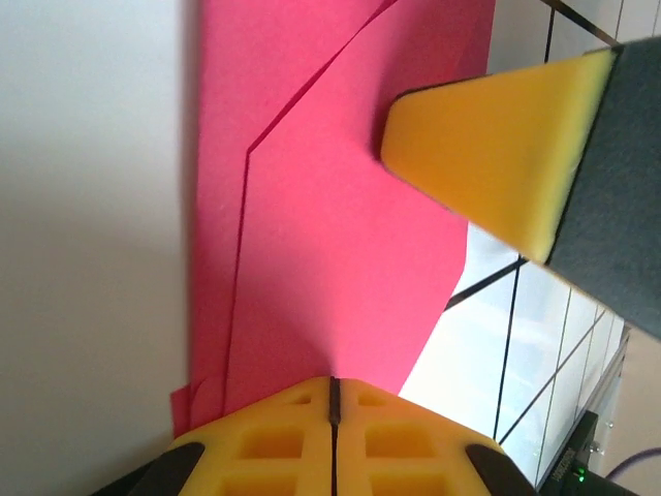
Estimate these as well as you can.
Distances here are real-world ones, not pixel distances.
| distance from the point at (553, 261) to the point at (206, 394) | 7 cm |
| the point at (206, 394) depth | 7 cm |
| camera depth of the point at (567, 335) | 28 cm |
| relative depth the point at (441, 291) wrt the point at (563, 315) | -13 cm |
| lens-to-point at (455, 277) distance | 13 cm |
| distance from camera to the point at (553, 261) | 7 cm |
